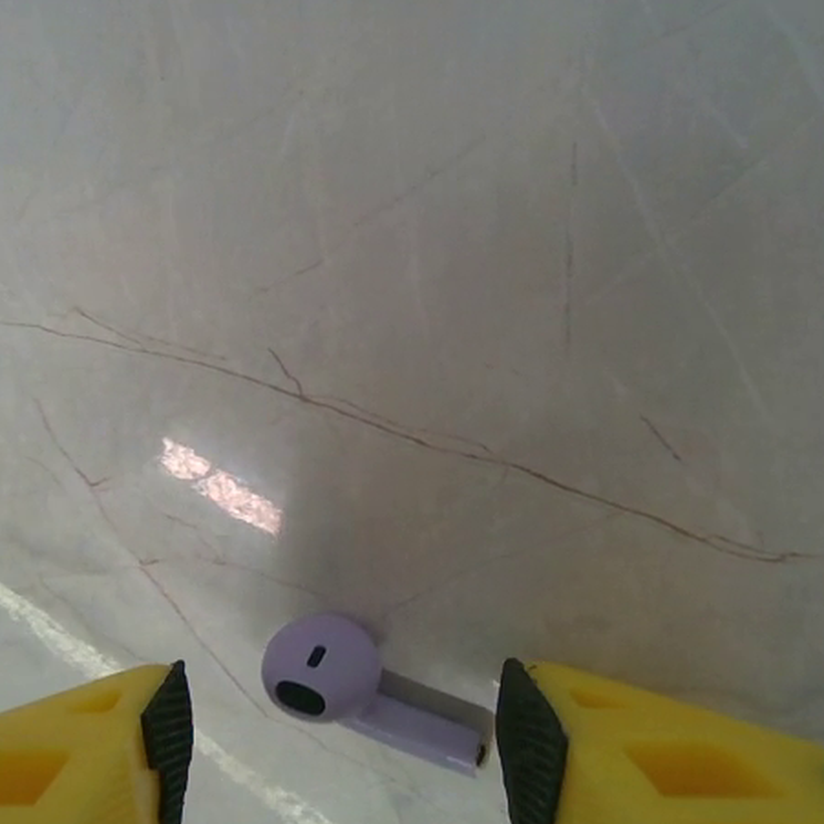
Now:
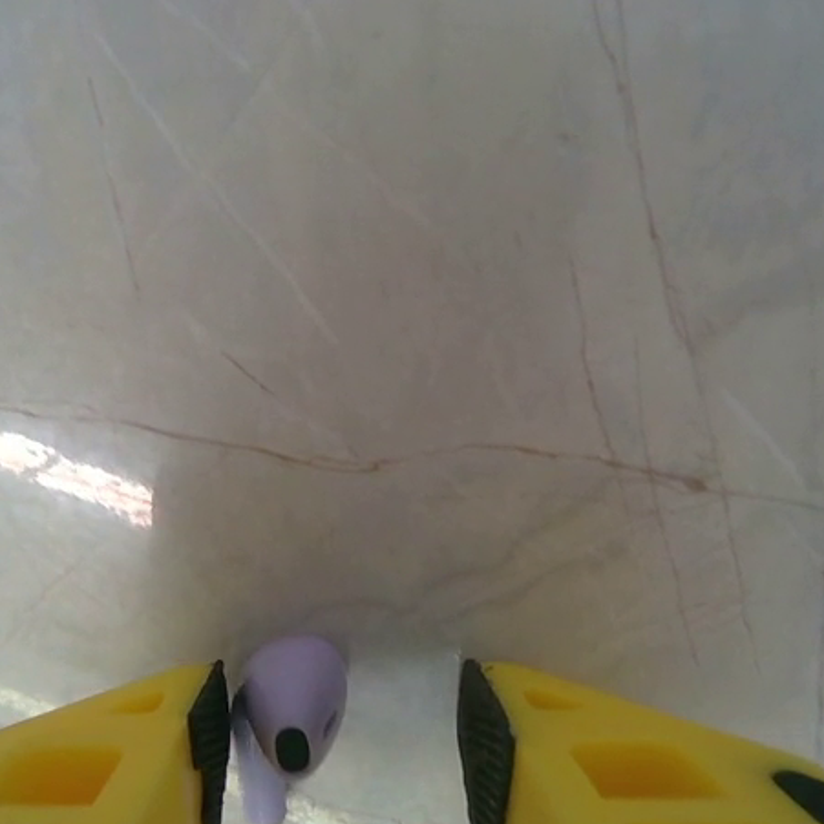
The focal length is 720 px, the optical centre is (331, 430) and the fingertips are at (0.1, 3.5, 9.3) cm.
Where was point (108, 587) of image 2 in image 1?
[451, 621]
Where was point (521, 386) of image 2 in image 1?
out of view
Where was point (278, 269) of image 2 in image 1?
[725, 343]
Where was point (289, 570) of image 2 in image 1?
[652, 644]
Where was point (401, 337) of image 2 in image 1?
out of view
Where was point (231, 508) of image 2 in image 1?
[604, 569]
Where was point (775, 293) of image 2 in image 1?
out of view
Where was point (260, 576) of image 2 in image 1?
[617, 643]
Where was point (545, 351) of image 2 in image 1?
out of view
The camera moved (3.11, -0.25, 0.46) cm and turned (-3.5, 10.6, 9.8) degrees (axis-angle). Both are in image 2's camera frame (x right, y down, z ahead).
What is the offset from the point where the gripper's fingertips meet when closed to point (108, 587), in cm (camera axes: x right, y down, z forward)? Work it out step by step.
Same point in image 1: (451, 621)
Lens distortion: small
With the camera's turn undone = (451, 621) rotated by (3.5, -10.6, -9.8) degrees = (343, 561)
Disparity in x = 343 − 108 = 235 px
Pixels from centre = 343 − 331 = 12 px
Depth = (focal length × move right − pixels from centre × move ahead) ÷ disparity = (720 × 3.11 − 12 × 0.46) ÷ 235 = (2239.2 − 5.52) ÷ 235 = 2233.68 ÷ 235 = 9.5 cm
Right of the camera = (x − centre x) × depth ÷ focal length = (108 − 331) × 9.5 ÷ 720 = -2.9 cm
Down from the camera = (y − centre y) × depth ÷ focal length = (587 − 430) × 9.5 ÷ 720 = 2.1 cm
Offset = (right, down, depth) − fingertips = (-2.9, 2.1, 9.5) − (0.1, 3.5, 9.3) = (-3.0, -1.4, 0.2) cm
Is that point where the fingertips would close? maybe
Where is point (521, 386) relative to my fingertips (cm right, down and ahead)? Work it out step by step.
Same point in image 1: out of view, so can't triangulate
Depth ≈ 7.9 cm
Right of the camera = (x − centre x) × depth ÷ focal length = (521 − 331) × 7.9 ÷ 720 = 2.1 cm
Down from the camera = (y − centre y) × depth ÷ focal length = (386 − 430) × 7.9 ÷ 720 = -0.5 cm
Offset = (right, down, depth) − fingertips = (2.1, -0.5, 7.9) − (0.1, 3.5, 9.3) = (2.0, -4.0, -1.4) cm
Is that point where the fingertips would close? no
